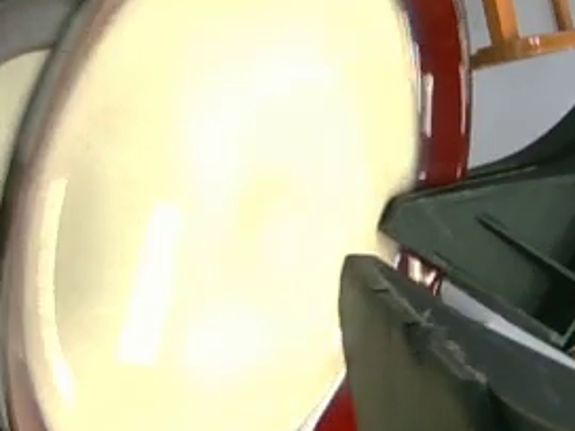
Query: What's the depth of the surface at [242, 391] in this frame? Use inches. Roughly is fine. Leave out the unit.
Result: 10
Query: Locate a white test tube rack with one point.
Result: Not in the image
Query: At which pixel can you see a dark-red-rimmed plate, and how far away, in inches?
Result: [231, 184], 9 inches
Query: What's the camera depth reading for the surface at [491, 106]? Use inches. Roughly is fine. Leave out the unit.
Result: 29
